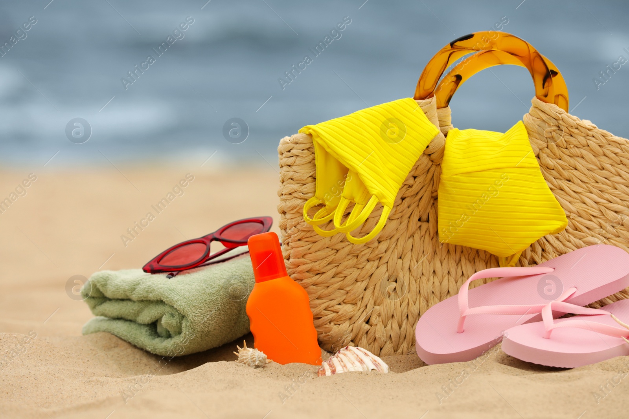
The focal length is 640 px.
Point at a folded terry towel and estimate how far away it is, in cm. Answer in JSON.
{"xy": [172, 306], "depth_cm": 73.5}
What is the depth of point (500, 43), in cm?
71.6
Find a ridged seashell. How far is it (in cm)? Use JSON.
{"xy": [352, 362], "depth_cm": 61.2}
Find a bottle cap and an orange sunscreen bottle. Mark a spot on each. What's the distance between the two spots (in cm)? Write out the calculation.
Bottle cap: pixel (267, 257), depth ≈ 67.5 cm
Orange sunscreen bottle: pixel (279, 307), depth ≈ 66.4 cm
Difference across the image ≈ 5.3 cm
Depth difference = 67.5 - 66.4 = 1.1 cm
Total distance = sqrt(difference across the image^2 + depth difference^2) = sqrt(5.3^2 + 1.1^2) = 5.4 cm
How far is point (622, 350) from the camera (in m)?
0.576
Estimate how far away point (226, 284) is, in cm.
76.2
